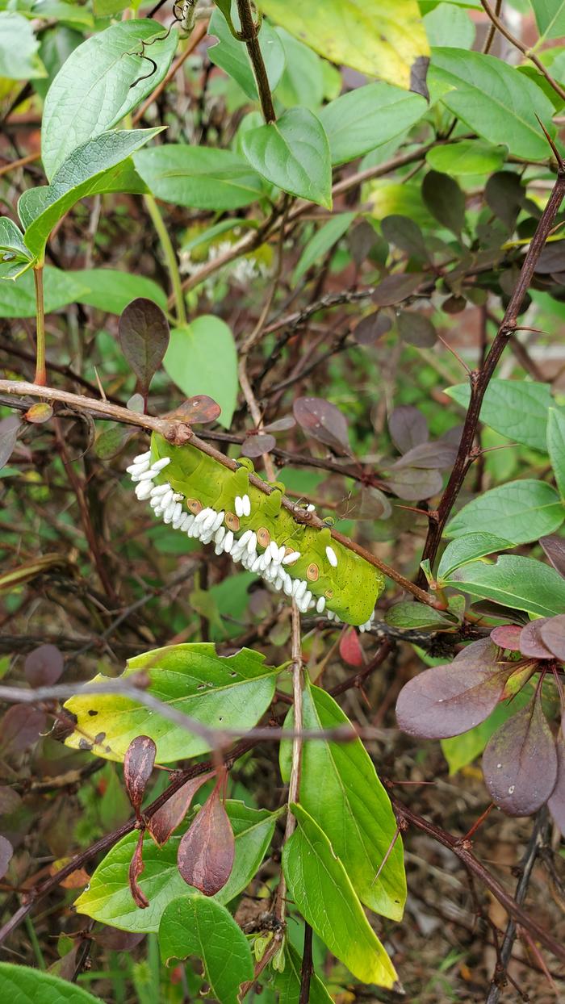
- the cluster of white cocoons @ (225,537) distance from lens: 7.3 inches
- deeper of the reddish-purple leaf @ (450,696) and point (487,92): Point (487,92)
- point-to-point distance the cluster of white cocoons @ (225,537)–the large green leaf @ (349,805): 2.2 inches
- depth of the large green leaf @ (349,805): 7.4 inches
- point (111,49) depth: 7.1 inches
